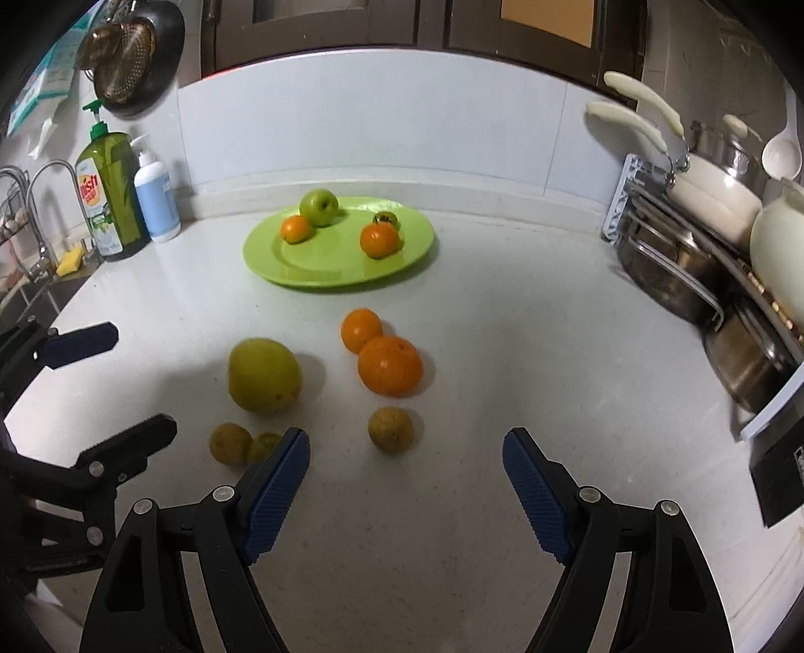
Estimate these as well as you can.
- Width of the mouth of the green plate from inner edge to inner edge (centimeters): 19.9 centimetres
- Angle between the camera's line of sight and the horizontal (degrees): 43 deg
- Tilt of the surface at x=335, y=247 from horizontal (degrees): 1 deg
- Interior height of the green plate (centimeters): 1.6 centimetres
